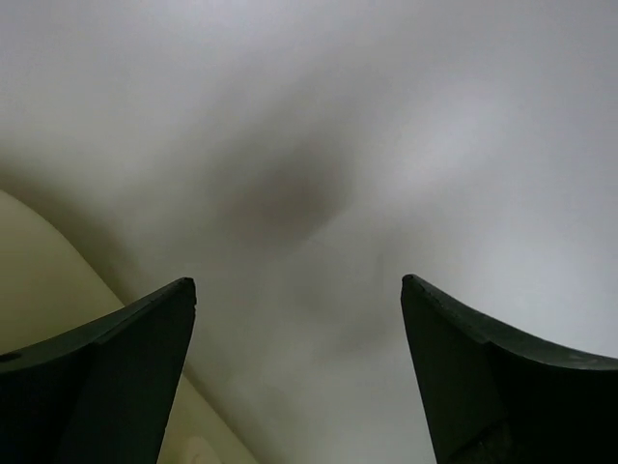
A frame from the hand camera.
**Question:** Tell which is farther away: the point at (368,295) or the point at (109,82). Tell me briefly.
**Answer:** Looks like the point at (368,295).

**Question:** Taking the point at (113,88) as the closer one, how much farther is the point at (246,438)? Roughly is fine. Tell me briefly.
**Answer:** I'd say 11 centimeters.

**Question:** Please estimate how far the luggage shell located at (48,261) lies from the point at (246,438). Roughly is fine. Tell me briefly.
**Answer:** ~19 centimeters

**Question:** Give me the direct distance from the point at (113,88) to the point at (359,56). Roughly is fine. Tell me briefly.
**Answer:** Straight line: 10 centimeters.

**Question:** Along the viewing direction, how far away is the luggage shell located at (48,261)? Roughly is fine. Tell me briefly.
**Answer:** The depth is 16 centimeters.

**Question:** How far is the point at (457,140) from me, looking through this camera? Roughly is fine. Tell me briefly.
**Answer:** It's about 17 centimeters away.

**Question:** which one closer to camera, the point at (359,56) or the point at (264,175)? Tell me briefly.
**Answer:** The point at (359,56) is in front.

